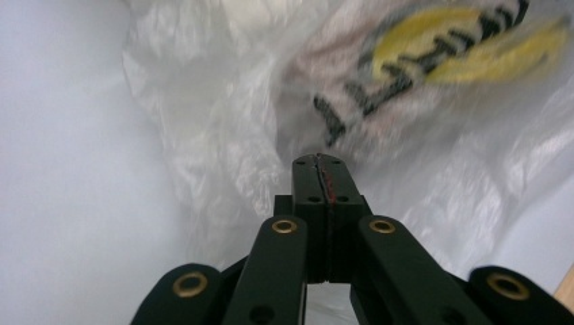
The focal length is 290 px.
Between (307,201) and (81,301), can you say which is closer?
(307,201)

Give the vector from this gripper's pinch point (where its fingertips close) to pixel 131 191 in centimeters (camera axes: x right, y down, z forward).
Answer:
(-9.0, 0.8, 3.9)

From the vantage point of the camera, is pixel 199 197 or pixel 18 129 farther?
pixel 18 129

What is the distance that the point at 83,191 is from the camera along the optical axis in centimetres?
15.1

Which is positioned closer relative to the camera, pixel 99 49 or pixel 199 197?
pixel 199 197

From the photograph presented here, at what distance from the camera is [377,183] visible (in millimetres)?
153

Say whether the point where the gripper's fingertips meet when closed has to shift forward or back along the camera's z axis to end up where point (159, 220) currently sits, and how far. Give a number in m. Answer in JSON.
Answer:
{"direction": "forward", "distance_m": 0.033}

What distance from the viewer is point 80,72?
0.625 feet

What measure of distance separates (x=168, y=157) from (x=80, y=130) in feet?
0.188

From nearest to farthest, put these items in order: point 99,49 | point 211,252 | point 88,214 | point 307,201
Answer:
point 307,201
point 211,252
point 88,214
point 99,49

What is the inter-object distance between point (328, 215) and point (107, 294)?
0.364 feet

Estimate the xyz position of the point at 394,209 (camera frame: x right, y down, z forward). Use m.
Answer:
(0.054, 0.023, 0.147)

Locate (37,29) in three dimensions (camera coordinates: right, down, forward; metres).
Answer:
(-0.179, -0.095, 0.209)

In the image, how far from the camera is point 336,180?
0.313ft

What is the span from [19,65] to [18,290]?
147 mm

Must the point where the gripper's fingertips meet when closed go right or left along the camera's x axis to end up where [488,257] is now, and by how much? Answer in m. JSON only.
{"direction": "right", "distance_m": 0.091}

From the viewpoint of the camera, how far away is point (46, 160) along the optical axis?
0.159 m

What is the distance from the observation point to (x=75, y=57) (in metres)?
0.197

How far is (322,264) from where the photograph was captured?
83 mm

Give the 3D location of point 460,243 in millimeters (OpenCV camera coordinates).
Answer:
(82, 38, 138)

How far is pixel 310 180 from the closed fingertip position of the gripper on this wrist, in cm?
1.8

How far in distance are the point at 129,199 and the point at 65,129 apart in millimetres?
64

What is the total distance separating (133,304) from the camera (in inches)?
5.04

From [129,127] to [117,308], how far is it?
0.316 feet

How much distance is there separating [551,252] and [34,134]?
0.288 metres

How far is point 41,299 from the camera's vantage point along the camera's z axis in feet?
0.417

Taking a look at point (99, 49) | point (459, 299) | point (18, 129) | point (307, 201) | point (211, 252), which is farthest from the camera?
point (99, 49)
